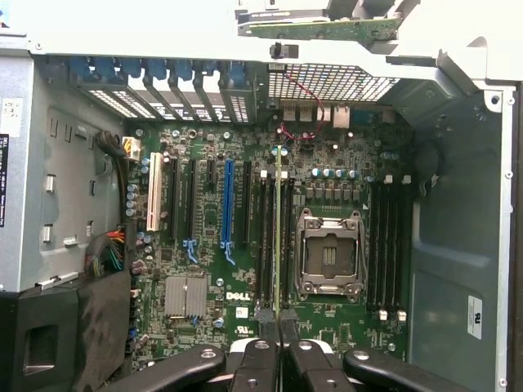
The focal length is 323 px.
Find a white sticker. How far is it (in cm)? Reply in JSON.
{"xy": [475, 317], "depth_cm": 24.9}
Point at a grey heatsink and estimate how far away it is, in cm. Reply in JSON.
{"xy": [185, 295], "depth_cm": 35.3}
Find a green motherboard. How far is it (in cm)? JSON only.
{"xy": [215, 277], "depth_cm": 36.1}
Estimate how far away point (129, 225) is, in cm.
34.5
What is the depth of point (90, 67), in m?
0.254
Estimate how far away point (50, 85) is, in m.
0.238
